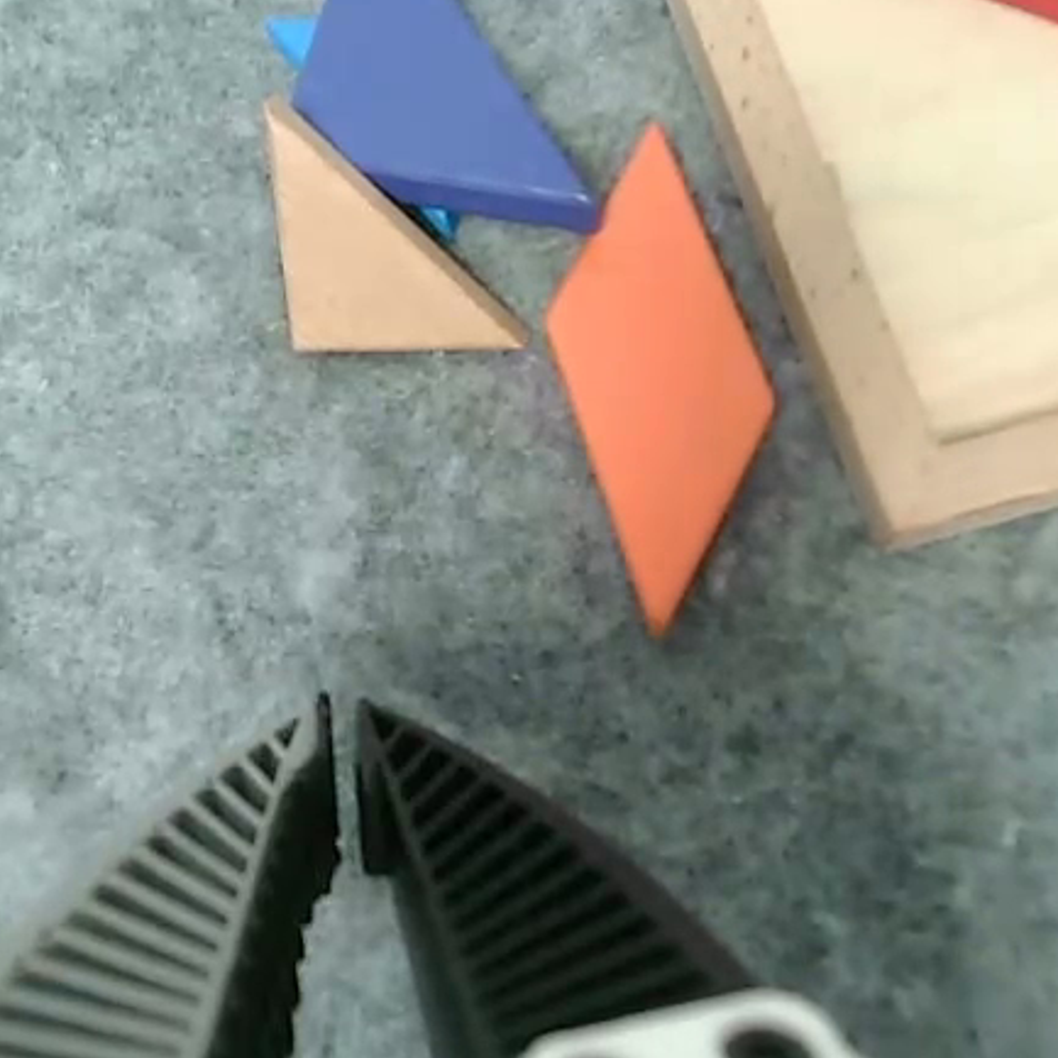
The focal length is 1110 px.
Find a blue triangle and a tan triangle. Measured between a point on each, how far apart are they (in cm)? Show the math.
Blue triangle: at (404, 86), depth: about 15.7 cm
Tan triangle: at (370, 284), depth: about 14.8 cm
Gap across the image: about 3.0 cm
Depth gap = 15.7 - 14.8 = 0.9 cm
Straight-line distance = sqrt(gap across the image^2 + depth gap^2) = sqrt(3.0^2 + 0.9^2) = 3.1 cm
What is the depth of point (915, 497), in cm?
13.4
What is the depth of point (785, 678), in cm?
13.6
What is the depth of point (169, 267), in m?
0.163
